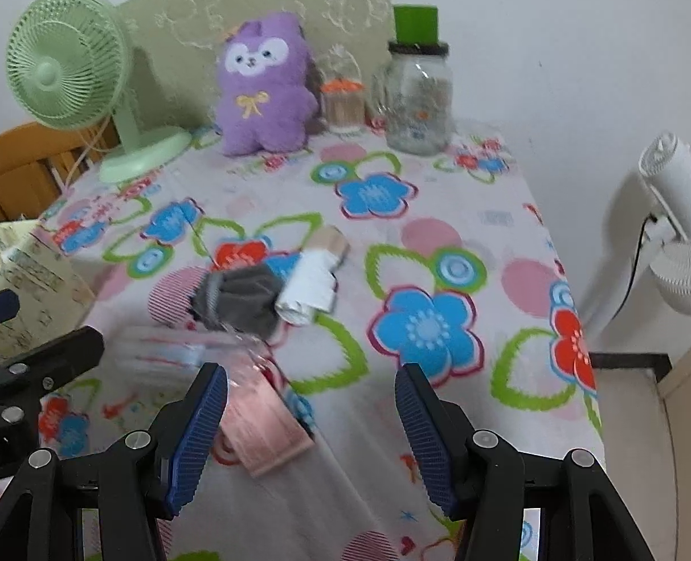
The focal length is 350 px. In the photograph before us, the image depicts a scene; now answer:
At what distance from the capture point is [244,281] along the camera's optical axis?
0.23 metres

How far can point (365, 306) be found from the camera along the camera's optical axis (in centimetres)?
24.9

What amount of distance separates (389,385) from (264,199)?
240 mm

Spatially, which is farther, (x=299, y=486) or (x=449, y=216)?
(x=449, y=216)

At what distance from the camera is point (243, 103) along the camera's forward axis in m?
0.40

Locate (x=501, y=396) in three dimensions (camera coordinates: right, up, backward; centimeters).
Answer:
(9.7, -7.0, -19.3)

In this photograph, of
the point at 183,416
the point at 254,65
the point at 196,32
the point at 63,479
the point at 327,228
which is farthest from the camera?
the point at 196,32

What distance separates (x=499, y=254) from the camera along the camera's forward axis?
0.28 metres

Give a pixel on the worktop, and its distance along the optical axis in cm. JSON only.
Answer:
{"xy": [426, 188], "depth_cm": 35.5}

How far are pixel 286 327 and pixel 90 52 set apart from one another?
405 mm

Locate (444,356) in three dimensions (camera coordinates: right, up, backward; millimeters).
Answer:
(64, -49, -216)

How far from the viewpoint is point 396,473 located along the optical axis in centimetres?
16.6

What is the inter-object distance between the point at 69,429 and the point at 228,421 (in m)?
0.13

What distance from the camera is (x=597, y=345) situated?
856mm

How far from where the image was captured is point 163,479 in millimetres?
61

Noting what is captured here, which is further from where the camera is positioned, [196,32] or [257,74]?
[196,32]

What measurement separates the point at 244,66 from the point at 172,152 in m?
0.18

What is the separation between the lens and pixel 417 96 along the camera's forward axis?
0.35 metres
